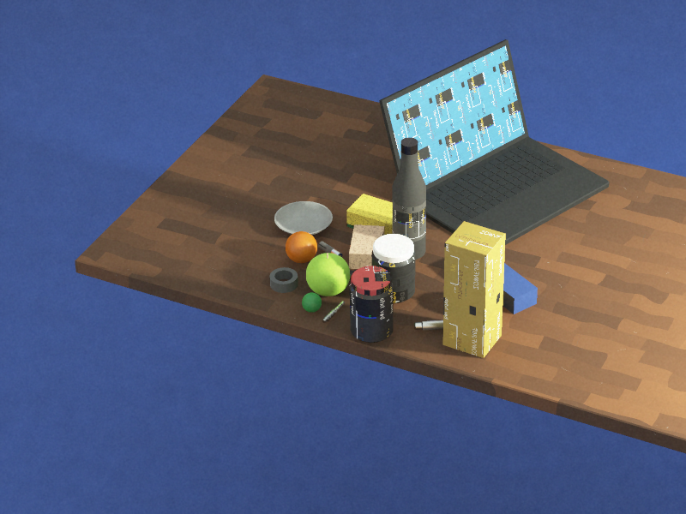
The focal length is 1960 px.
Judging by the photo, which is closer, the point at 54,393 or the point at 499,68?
the point at 499,68

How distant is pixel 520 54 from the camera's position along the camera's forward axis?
5714 millimetres

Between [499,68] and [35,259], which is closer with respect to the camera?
[499,68]

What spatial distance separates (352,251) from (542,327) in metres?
0.37

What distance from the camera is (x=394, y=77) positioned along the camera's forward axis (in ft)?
18.44

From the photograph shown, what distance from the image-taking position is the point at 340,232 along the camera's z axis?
3563mm

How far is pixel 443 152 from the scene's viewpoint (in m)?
3.66

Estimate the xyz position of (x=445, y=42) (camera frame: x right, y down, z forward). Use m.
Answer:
(0.302, -0.633, 5.778)

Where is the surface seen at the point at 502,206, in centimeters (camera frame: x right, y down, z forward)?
(29.2, -9.2, 360.0)

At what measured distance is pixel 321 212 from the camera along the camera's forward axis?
359.5cm

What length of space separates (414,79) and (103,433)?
66.56 inches

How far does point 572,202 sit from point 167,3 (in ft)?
8.73

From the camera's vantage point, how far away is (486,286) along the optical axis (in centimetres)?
317.8

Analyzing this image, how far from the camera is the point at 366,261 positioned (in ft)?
11.35

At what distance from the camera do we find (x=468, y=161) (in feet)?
12.15

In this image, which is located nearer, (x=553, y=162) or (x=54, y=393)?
(x=553, y=162)

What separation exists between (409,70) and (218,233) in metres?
2.18
